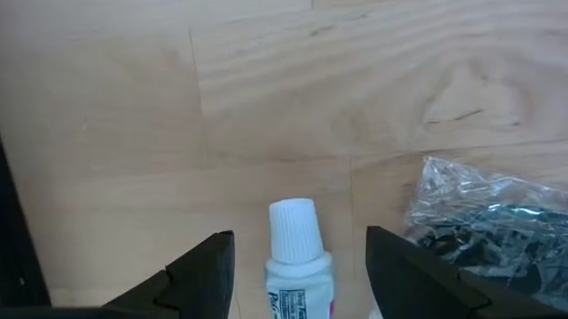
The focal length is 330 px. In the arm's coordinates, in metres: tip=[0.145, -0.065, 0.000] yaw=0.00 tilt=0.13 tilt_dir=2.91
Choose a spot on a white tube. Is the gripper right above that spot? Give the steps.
White tube: at (297, 284)
Where the gripper would land: (297, 237)
Gap right in the picture ≈ 0.001 m
Gap up in the picture ≈ -0.010 m
Picture right, in the arm's axes = (cos(yaw), sin(yaw)) = (cos(0.00), sin(0.00)) = (1.000, 0.000)
Picture up, in the arm's axes = (-sin(yaw), cos(yaw)) = (0.000, 1.000)
Move = gap right · picture right + gap up · picture up = 0.001 · (1.000, 0.000) + (-0.010) · (0.000, 1.000) = (0.001, -0.010) m
Target = tip + move = (0.145, -0.065) + (0.001, -0.010) = (0.146, -0.075) m
Length of the move = √(0.001² + (-0.010)²) = 0.010 m
Lined up (within 0.02 m)? 0.010 < 0.02, so yes
